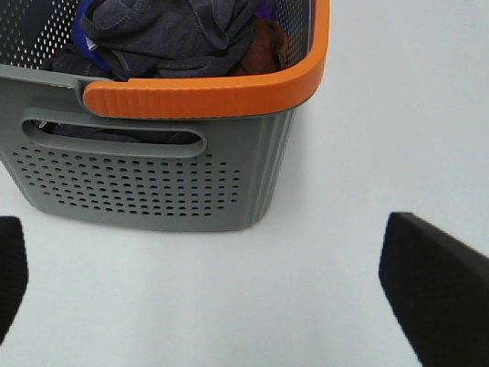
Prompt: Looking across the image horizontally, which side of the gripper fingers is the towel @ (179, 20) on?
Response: left

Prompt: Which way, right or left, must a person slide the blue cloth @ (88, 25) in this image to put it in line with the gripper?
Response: right

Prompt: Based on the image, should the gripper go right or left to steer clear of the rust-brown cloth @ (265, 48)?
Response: left

